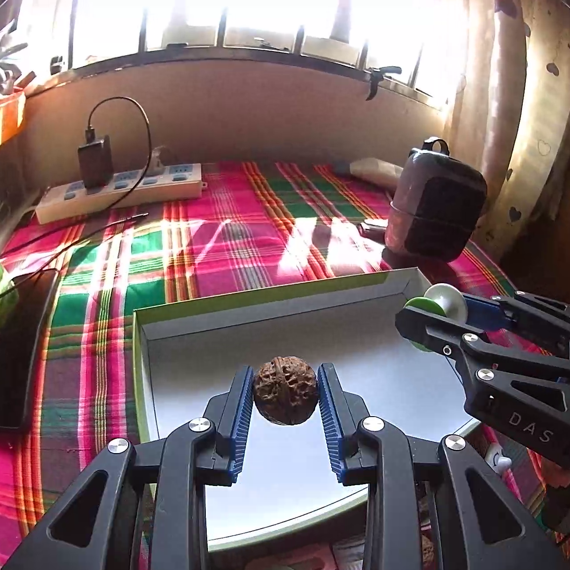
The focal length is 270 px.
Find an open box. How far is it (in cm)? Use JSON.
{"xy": [143, 329], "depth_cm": 17.1}
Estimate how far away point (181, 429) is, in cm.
7.4
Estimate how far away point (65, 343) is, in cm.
16.5
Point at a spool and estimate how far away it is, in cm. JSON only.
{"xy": [441, 303], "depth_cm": 14.3}
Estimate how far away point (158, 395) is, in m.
0.157
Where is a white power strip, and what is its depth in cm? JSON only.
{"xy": [121, 191], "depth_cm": 28.5}
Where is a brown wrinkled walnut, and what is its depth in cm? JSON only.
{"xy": [284, 390], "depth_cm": 10.4}
